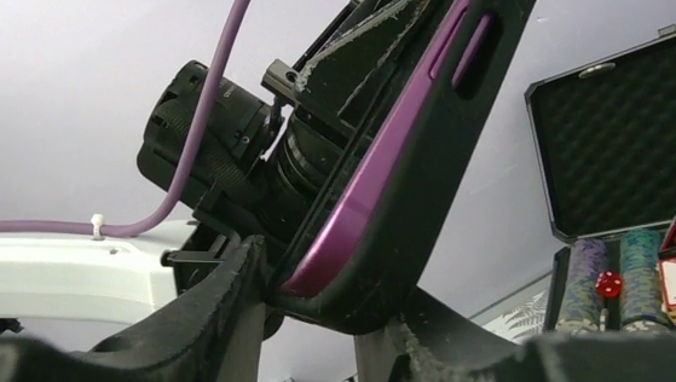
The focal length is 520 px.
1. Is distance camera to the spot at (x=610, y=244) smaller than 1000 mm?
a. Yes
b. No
a.
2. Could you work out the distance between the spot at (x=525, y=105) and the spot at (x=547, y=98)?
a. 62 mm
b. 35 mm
b.
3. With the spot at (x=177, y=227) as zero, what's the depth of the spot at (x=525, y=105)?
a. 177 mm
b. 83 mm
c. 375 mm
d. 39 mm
c.
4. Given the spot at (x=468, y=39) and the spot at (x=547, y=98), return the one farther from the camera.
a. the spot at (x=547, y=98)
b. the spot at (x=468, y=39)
a.
